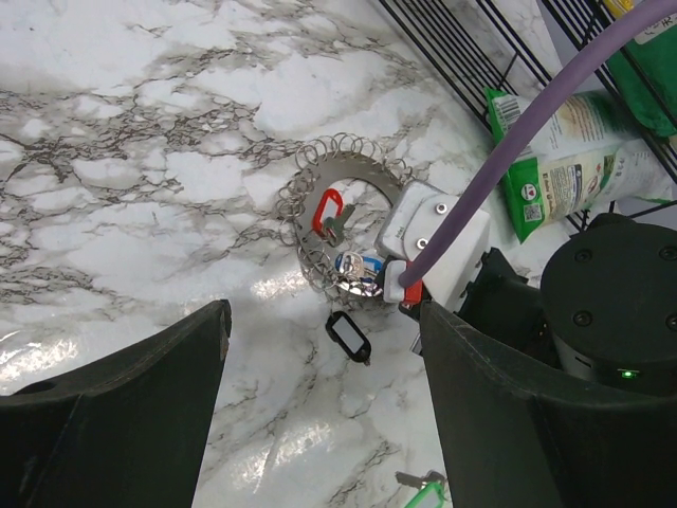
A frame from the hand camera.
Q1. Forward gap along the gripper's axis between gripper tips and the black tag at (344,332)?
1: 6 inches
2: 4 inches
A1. 2

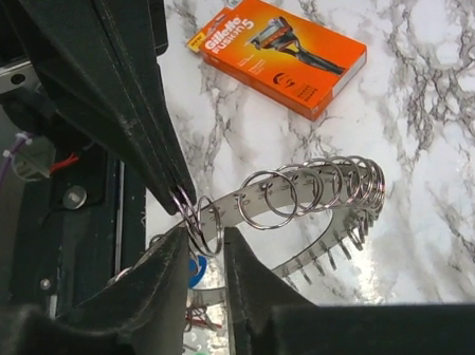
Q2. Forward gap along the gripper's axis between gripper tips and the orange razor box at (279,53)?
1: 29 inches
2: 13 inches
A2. 2

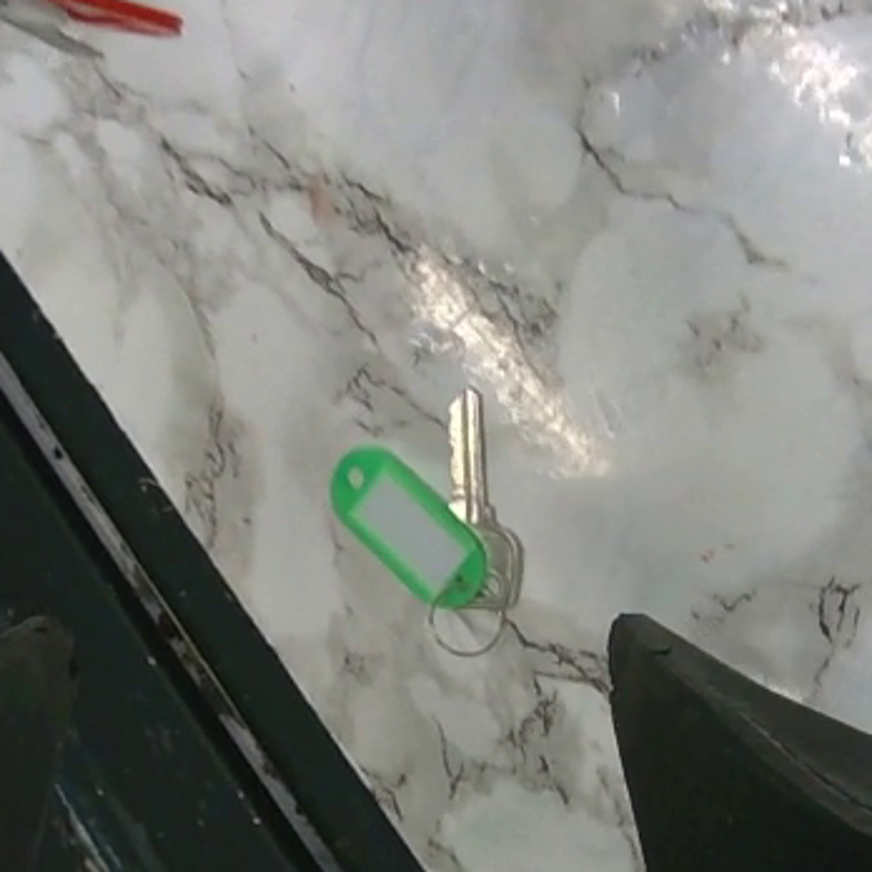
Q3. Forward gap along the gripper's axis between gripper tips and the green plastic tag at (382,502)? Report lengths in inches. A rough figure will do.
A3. 3 inches

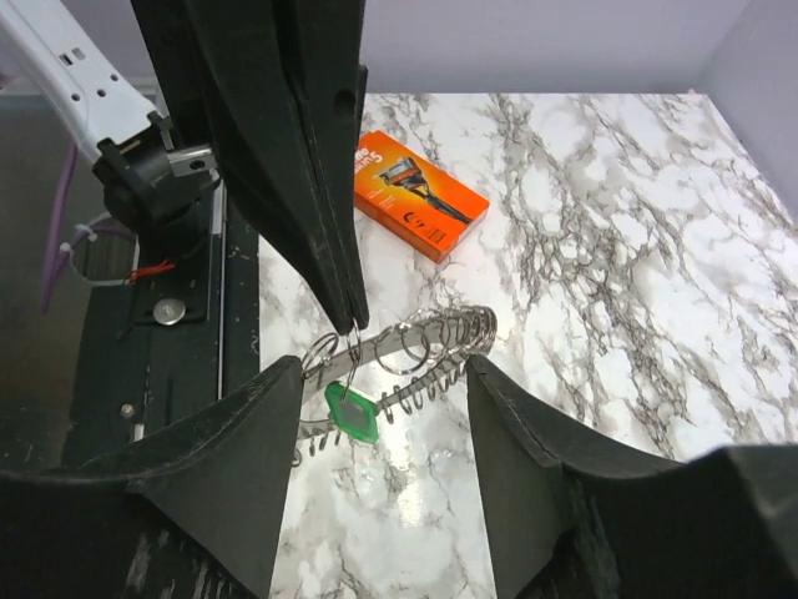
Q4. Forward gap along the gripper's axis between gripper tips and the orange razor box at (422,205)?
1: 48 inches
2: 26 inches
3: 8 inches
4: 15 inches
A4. 4

